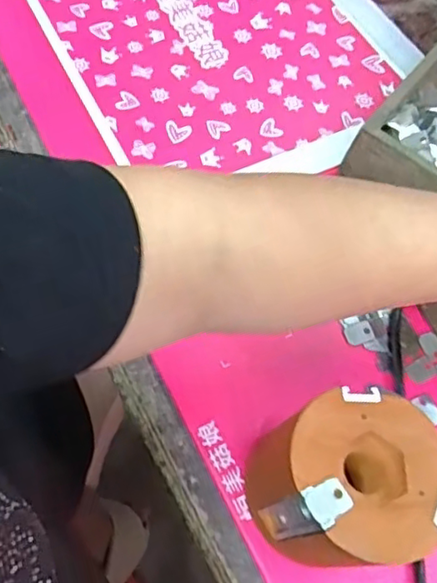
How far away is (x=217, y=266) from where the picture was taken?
23.1 centimetres

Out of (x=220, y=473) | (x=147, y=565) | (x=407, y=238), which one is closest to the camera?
(x=407, y=238)

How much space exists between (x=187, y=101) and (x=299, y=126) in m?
0.10

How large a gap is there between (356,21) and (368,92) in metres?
0.09

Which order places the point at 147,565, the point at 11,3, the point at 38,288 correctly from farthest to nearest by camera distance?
1. the point at 147,565
2. the point at 11,3
3. the point at 38,288

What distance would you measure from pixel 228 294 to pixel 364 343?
22.3 centimetres

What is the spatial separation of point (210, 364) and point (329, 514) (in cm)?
14.5

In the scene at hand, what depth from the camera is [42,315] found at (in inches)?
7.08

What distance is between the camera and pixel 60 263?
17.8cm

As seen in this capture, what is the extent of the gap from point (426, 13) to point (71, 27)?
0.36m

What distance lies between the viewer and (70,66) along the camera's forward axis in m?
0.50

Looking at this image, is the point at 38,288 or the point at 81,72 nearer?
the point at 38,288

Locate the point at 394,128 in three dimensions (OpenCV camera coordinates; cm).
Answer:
(13.6, -12.9, 47.9)

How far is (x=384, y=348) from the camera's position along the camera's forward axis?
44.3cm

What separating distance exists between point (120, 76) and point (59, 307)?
14.99 inches

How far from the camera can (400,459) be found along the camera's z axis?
0.31 metres

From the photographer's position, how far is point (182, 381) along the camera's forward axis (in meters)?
0.42

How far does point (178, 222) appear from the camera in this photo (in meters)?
0.21

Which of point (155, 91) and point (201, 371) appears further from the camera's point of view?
point (155, 91)

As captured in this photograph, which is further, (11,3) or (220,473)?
(11,3)

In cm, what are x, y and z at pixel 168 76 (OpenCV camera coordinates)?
(-4.4, -19.2, 51.4)

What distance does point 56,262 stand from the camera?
176mm

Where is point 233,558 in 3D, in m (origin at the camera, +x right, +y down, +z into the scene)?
(0.006, 0.155, 0.378)
